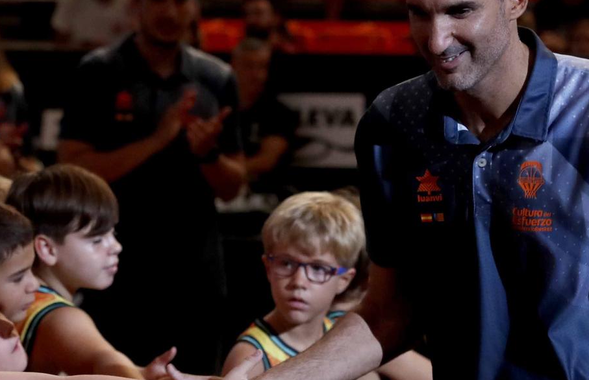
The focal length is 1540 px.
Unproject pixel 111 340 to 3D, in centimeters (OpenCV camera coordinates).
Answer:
(-75, 62, 635)

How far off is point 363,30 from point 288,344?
7.59 meters

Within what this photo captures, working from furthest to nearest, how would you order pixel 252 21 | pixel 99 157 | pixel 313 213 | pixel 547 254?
pixel 252 21
pixel 99 157
pixel 313 213
pixel 547 254

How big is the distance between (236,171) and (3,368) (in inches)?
109

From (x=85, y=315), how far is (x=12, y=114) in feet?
10.1

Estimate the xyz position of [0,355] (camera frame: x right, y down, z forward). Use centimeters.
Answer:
(-69, 39, 370)

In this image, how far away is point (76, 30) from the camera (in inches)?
460

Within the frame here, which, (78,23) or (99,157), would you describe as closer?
(99,157)

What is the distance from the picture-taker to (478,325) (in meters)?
2.97

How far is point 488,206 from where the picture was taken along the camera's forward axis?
2.97 m

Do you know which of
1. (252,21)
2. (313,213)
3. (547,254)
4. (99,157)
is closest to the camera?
(547,254)

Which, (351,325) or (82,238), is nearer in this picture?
(351,325)

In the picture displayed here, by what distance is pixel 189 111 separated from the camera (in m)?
6.32

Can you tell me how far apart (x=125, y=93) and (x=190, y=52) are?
0.34m

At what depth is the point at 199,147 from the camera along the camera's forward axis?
613 centimetres

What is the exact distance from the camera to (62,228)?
14.5 feet

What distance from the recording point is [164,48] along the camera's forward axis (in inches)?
253

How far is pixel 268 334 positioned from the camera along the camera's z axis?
4.32 meters

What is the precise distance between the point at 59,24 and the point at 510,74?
913 cm

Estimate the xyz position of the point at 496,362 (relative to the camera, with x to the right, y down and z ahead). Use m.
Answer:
(0.39, 0.33, 2.95)

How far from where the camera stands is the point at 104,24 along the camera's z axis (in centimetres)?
1158

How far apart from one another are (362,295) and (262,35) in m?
4.89

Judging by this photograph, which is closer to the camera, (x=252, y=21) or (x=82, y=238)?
(x=82, y=238)
